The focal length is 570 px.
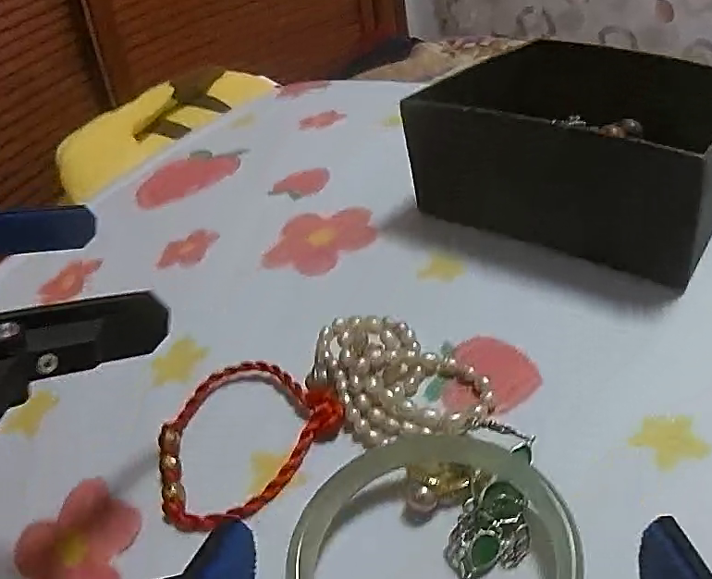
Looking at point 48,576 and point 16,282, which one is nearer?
point 48,576

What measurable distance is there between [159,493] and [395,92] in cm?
35.1

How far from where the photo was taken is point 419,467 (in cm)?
14.3

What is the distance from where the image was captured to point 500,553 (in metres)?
0.124

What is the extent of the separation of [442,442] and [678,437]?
0.069 meters

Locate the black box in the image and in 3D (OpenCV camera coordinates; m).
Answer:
(581, 175), at (0.079, -0.043, 0.191)

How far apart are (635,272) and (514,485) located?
10.9 cm

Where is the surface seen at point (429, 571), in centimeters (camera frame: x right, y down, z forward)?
(1.7, 6.9, 12.7)

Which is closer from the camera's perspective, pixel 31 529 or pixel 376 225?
pixel 31 529

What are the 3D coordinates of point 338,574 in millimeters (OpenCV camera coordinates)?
(-6, 72, 132)

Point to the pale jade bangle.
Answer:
(437, 577)

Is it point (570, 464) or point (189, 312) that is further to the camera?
point (189, 312)

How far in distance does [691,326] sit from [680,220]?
37 millimetres

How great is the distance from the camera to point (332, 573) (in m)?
0.133

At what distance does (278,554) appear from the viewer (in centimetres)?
14.1

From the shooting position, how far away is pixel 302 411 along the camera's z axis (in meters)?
0.181

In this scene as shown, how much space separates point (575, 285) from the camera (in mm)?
202

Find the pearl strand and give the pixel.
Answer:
[391, 383]

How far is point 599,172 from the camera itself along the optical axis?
0.185 meters

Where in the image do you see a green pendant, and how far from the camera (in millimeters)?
(493, 540), 126 millimeters

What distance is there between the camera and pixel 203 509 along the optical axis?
0.158 m

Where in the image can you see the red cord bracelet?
(239, 448)
